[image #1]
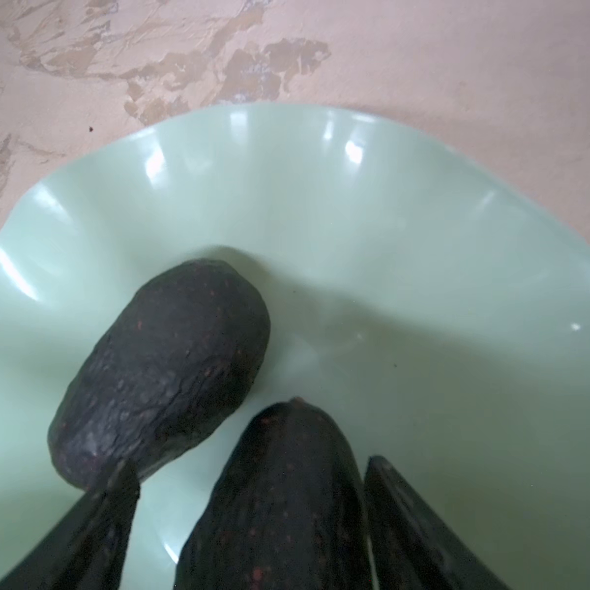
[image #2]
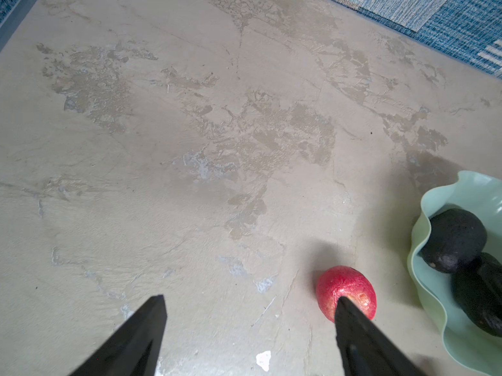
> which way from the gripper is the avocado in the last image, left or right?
Right
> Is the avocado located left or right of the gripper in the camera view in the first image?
Left
